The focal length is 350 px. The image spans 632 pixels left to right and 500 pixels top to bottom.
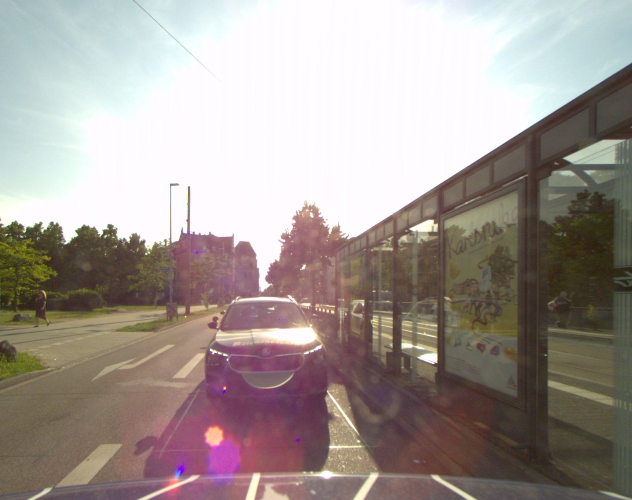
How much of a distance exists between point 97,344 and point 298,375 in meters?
9.82

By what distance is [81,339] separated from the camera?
1151cm

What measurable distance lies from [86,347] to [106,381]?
5.04m

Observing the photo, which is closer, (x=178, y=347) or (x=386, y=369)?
(x=386, y=369)

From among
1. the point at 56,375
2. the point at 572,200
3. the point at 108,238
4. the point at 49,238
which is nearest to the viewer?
the point at 572,200

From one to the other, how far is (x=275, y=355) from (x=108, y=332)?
43.5 ft

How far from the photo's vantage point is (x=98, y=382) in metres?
6.18

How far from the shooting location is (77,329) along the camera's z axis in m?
14.6

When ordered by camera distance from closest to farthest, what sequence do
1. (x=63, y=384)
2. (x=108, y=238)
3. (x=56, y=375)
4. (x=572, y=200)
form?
(x=572, y=200) < (x=63, y=384) < (x=56, y=375) < (x=108, y=238)

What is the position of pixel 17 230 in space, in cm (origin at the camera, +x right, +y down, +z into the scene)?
(-3656, -266, 3769)

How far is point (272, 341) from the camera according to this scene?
493 centimetres

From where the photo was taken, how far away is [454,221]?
13.4ft

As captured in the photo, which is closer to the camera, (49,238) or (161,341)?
(161,341)

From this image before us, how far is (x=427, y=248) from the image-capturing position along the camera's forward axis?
8.59 m

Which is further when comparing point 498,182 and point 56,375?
point 56,375

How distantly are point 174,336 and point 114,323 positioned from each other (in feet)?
22.5

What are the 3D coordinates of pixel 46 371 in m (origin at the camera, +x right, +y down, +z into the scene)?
(-6.29, 2.77, 6.86)

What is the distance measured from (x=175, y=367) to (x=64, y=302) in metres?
31.9

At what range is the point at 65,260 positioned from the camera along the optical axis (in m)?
43.9

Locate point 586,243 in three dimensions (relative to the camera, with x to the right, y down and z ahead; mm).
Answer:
(28197, -168, 43343)

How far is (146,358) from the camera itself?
8.67 meters

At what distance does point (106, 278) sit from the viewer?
47.2 metres

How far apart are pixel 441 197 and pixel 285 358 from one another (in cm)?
261
